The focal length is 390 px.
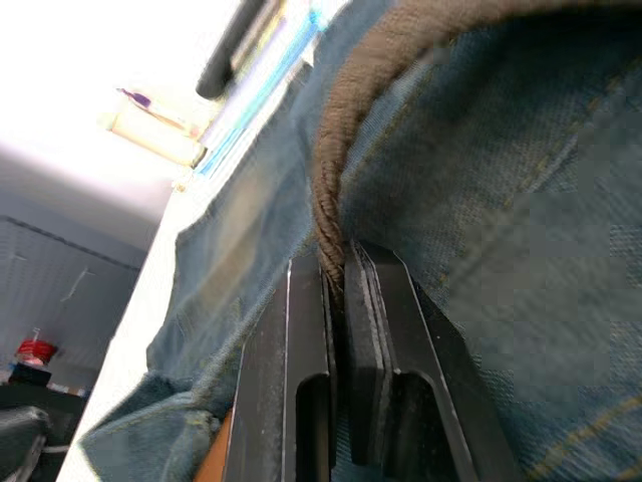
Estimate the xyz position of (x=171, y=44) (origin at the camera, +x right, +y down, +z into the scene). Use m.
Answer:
(-0.261, -0.342, 0.687)

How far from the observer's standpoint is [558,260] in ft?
0.257

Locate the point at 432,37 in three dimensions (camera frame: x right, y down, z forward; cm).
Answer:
(1.9, -3.4, 6.6)

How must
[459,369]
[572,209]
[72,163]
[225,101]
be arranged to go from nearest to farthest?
[459,369] < [572,209] < [225,101] < [72,163]

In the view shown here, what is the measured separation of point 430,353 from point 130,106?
0.783 metres

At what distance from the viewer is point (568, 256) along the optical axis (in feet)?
0.254

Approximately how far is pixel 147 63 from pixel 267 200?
575 millimetres

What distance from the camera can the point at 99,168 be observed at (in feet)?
2.960

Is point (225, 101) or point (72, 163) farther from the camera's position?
point (72, 163)

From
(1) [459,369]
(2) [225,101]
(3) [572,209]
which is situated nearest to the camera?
(1) [459,369]

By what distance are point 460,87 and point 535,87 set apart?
0.016m

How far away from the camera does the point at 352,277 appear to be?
73 millimetres

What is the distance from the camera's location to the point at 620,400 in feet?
0.211

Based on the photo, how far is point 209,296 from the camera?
0.325m

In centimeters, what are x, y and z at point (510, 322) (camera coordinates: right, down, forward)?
(4.0, 1.8, 8.2)

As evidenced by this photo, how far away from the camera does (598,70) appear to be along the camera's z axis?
0.259 ft

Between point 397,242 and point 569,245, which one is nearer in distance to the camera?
point 569,245

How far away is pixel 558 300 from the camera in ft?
0.252

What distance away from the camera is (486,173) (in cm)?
9.3

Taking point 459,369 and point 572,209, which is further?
point 572,209
